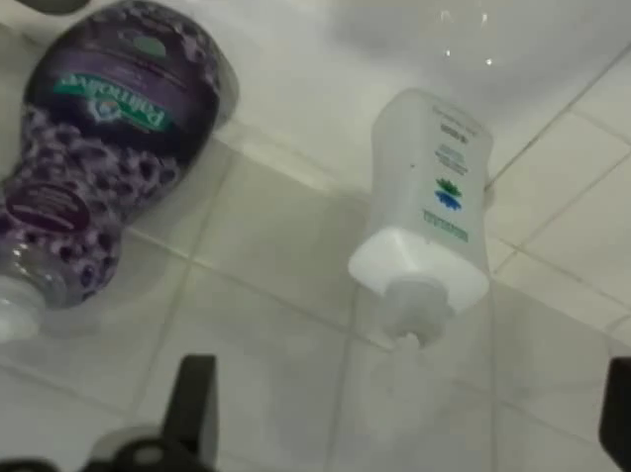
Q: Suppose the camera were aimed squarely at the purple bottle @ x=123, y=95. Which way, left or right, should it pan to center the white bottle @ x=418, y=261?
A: right
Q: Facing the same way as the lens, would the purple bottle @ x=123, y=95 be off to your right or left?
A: left
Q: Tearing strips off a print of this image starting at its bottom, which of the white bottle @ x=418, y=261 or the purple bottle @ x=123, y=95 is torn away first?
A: the white bottle
